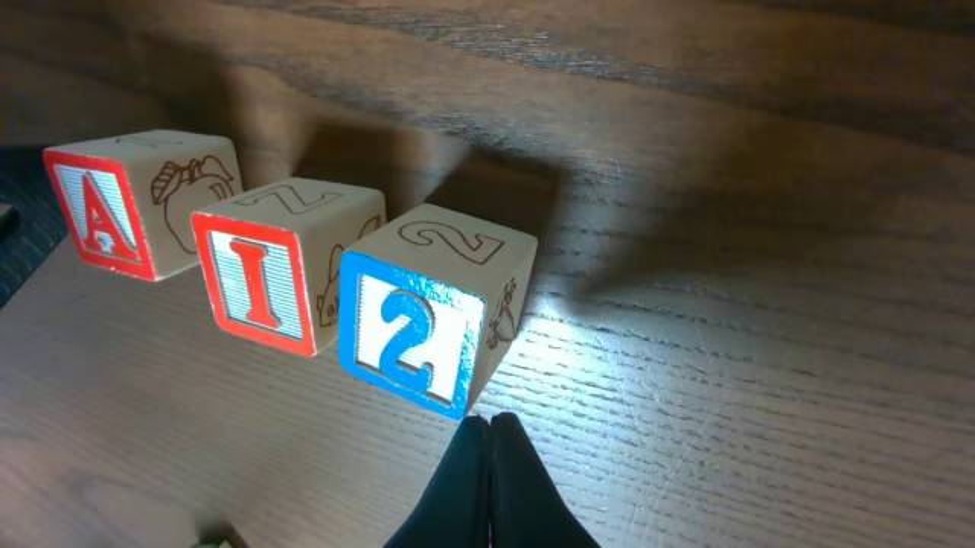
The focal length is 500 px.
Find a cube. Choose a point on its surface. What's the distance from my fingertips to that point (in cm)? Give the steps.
Where the fingertips would meet: pixel (481, 453), depth ≈ 9.5 cm
Cube: pixel (276, 233), depth ≈ 9.6 cm
Forward = object depth − fingertip depth = 9.6 − 9.5 = 0.1 cm
Right of the fingertips ≈ -4.0 cm
Down from the fingertips ≈ -4.2 cm
Straight-line distance = √(forward² + right² + down²) = √(0.1² + (-4.0)² + (-4.2)²) = 5.8 cm
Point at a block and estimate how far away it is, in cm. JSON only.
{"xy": [133, 180], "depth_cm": 10.7}
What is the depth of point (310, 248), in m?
0.098
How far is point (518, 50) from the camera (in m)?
0.095
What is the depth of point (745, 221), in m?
0.091
